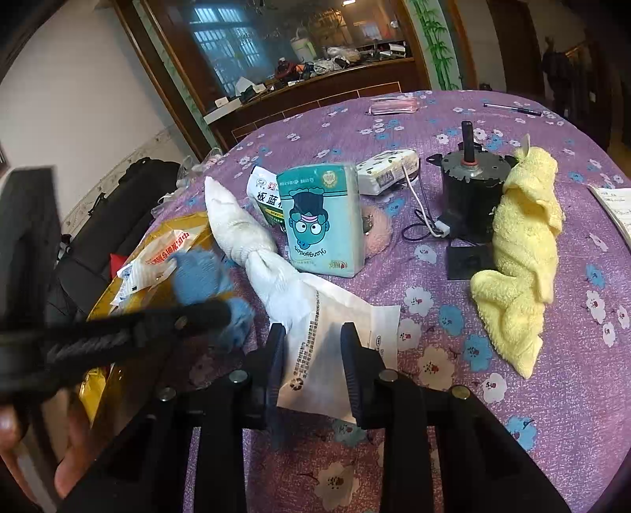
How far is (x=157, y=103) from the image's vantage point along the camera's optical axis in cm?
122.1

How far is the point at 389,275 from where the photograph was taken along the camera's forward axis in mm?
161

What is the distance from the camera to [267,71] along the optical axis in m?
1.019

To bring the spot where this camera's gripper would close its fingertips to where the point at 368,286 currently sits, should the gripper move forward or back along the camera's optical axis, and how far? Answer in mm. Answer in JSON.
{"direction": "forward", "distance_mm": 32}

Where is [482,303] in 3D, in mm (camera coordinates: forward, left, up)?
(113, -96, -21)

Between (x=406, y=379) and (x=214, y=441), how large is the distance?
0.064 m

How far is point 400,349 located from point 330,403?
49 mm

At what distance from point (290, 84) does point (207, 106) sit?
1.854 feet

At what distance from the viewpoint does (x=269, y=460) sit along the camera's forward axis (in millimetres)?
103

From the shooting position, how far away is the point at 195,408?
65 millimetres

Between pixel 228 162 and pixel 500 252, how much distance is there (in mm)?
559

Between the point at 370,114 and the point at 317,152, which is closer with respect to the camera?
the point at 317,152

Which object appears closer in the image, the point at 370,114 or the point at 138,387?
the point at 138,387

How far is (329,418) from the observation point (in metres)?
0.112

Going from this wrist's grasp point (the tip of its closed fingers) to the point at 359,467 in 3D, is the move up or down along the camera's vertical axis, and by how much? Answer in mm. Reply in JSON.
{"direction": "down", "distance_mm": 63}

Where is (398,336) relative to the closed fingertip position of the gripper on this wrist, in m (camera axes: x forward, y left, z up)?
(0.003, -0.049, -0.004)

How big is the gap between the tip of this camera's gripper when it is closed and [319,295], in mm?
27

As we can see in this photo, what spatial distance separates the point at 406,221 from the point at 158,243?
0.819 feet

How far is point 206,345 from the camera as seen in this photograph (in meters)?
0.177

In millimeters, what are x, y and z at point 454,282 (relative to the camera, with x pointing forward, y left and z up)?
(140, -93, -10)

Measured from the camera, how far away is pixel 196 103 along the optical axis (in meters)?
1.099

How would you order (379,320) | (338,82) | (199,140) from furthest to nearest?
(199,140) → (338,82) → (379,320)

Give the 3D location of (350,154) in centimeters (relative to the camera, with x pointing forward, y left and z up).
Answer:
(31.5, -5.3, 15.9)

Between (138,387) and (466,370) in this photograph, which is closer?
(466,370)

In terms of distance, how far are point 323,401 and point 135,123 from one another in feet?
6.184

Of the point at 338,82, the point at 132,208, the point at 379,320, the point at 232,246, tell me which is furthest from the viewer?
the point at 132,208

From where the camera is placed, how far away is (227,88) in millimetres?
1147
